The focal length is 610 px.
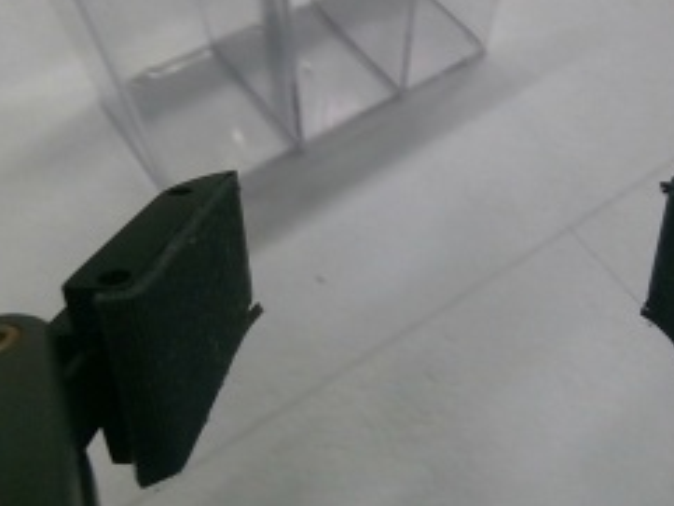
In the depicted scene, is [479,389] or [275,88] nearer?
[479,389]

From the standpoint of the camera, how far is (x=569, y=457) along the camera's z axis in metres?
0.149

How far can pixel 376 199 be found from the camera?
7.44 inches

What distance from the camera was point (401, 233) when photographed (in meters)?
0.183

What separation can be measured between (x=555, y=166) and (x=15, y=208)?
16.6cm

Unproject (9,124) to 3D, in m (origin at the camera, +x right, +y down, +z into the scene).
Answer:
(-0.101, -0.040, 0.205)

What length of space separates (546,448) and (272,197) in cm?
10.7

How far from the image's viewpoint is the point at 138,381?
80 millimetres

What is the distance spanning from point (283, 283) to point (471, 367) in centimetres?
5.8

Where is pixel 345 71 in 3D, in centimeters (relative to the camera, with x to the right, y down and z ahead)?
(0.4, -6.4, 21.6)

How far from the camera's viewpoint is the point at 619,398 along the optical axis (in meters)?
0.156

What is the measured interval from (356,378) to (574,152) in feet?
0.352

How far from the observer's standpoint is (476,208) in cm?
18.7

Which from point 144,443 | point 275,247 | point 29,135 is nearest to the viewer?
point 144,443

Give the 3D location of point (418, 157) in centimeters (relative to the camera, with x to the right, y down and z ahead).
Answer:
(2.7, -3.1, 19.7)

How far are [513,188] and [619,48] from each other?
0.082 metres

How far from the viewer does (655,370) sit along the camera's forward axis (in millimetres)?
159

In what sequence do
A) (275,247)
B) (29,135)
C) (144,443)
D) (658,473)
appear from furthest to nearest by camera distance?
1. (29,135)
2. (275,247)
3. (658,473)
4. (144,443)

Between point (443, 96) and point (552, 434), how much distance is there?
119 mm

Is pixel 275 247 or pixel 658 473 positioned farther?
pixel 275 247

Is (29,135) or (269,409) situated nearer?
(269,409)

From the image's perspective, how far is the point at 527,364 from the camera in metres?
0.161

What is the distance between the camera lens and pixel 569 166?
19.5cm
